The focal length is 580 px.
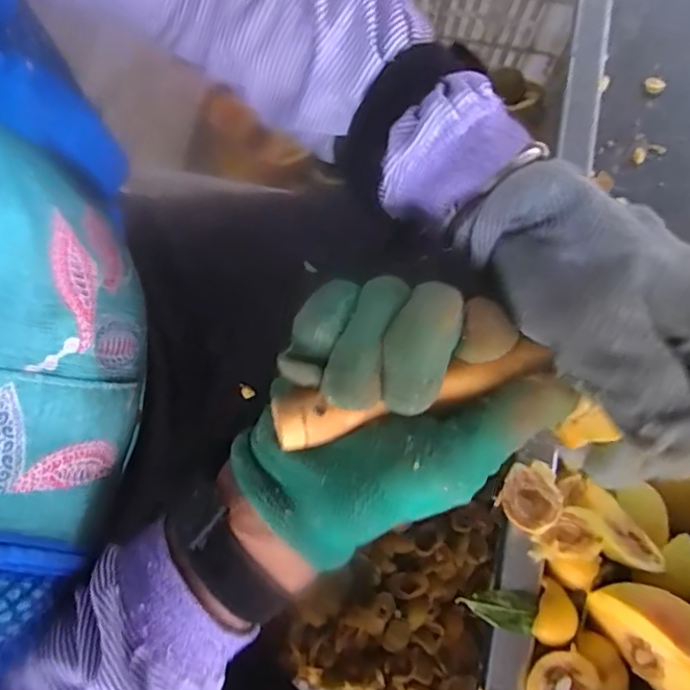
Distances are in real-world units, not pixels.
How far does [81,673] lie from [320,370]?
0.478 feet

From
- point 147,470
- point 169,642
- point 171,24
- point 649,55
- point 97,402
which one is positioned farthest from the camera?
point 649,55

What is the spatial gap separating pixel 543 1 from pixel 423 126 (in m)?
0.59

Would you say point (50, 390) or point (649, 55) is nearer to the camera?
point (50, 390)

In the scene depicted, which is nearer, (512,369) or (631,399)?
(631,399)

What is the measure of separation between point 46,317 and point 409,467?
145 millimetres

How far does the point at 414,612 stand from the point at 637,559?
0.39 m

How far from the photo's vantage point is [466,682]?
2.131 ft

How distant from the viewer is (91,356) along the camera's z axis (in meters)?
0.24

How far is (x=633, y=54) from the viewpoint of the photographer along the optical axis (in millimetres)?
477

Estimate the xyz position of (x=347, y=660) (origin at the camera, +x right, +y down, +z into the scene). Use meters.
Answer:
(0.002, 0.332, 0.603)

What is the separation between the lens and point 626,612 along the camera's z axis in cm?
27.0

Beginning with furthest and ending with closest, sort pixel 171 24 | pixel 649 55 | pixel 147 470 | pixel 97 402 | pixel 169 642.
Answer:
1. pixel 649 55
2. pixel 147 470
3. pixel 171 24
4. pixel 97 402
5. pixel 169 642

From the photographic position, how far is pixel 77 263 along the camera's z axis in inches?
8.83

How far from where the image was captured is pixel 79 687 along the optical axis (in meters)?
0.21

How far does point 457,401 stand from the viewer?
0.710 feet

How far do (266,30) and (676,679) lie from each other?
339mm

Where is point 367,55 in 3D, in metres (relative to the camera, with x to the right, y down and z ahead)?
(0.009, -0.119, 0.243)

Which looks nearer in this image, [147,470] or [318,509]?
[318,509]

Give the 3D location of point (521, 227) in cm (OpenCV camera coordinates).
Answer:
(6.8, -4.5, 23.1)

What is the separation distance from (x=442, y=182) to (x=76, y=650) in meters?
0.23

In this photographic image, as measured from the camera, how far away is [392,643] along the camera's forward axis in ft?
2.01

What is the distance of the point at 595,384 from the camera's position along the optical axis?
19.9 centimetres
